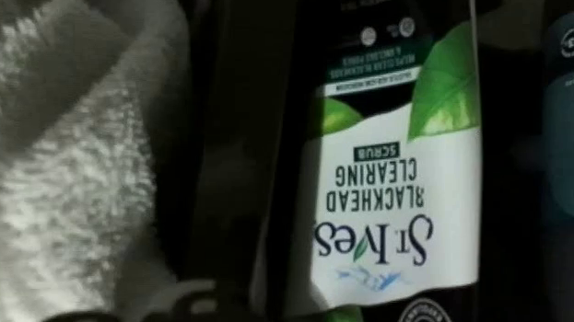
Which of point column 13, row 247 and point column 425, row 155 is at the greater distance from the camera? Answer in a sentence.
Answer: From the camera's viewpoint, the farther of point column 13, row 247 and point column 425, row 155 is point column 425, row 155.
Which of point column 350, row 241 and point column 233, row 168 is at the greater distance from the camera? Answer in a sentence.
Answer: From the camera's viewpoint, the farther of point column 350, row 241 and point column 233, row 168 is point column 350, row 241.
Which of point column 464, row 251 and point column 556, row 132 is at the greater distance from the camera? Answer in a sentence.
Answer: From the camera's viewpoint, the farther of point column 464, row 251 and point column 556, row 132 is point column 556, row 132.
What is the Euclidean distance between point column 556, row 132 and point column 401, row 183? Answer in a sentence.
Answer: Point column 556, row 132 and point column 401, row 183 sit about 0.09 m from each other.
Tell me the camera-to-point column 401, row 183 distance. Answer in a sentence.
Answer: In camera coordinates, point column 401, row 183 has a depth of 0.19 m.
